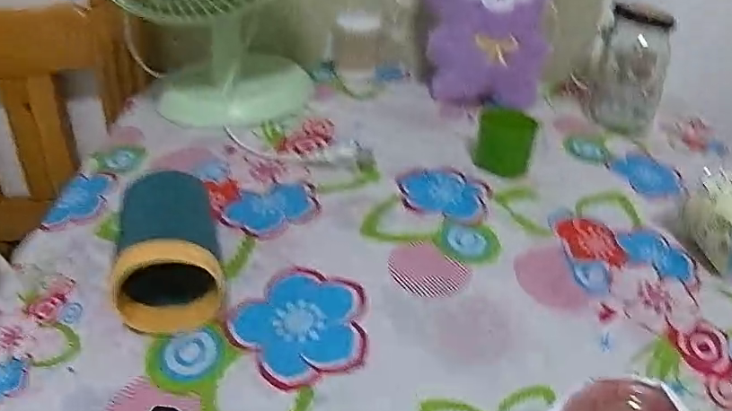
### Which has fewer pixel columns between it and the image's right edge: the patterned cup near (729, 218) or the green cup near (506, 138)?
The patterned cup.

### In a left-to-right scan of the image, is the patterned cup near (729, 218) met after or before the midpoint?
After.

